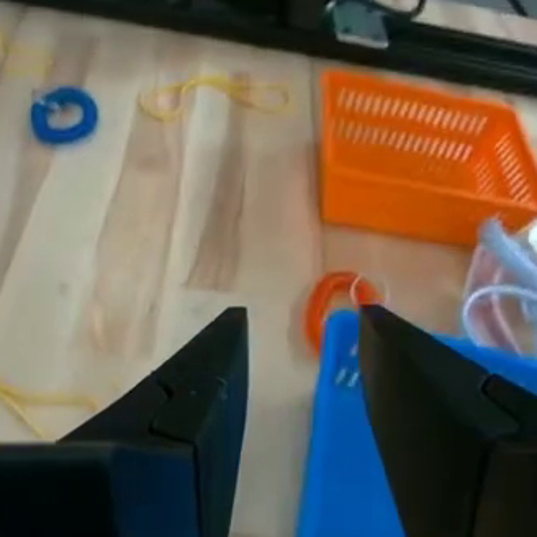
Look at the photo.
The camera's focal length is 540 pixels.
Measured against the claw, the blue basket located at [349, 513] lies right.
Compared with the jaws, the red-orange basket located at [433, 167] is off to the right.
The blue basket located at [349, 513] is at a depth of 24.7cm.
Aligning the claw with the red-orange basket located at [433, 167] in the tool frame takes 12.3cm right and 3.4cm down.
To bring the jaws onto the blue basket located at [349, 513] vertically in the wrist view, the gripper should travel 14.6cm down.
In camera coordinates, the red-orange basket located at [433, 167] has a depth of 42.5cm.
